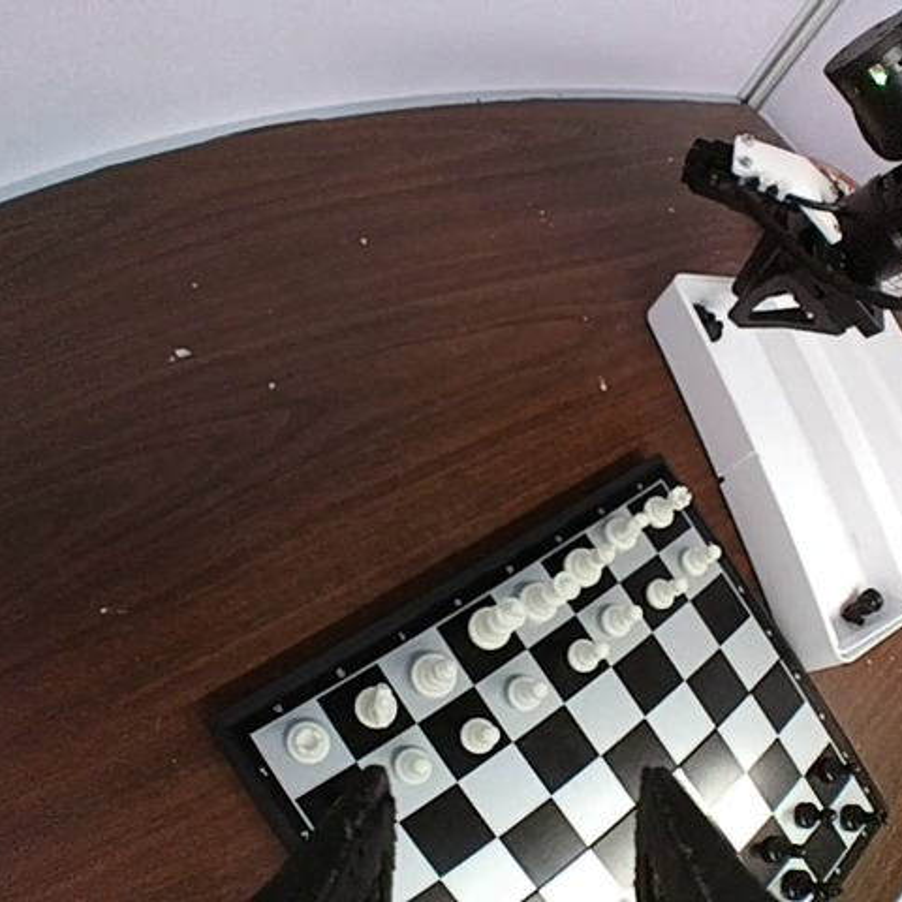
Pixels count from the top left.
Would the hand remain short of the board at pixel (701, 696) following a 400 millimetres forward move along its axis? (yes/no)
No.
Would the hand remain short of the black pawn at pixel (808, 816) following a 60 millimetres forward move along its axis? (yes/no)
Yes.
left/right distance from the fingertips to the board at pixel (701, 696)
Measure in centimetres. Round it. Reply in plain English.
The left-right offset of the board at pixel (701, 696) with respect to the end effector is 10 centimetres to the right.
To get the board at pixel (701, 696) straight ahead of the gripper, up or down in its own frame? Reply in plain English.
In the end effector's frame, the vertical direction toward the board at pixel (701, 696) is down.
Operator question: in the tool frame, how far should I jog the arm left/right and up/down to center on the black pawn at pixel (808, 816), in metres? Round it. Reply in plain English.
To center the black pawn at pixel (808, 816) on the tool axis, the gripper moves 0.17 metres to the right and 0.21 metres down.
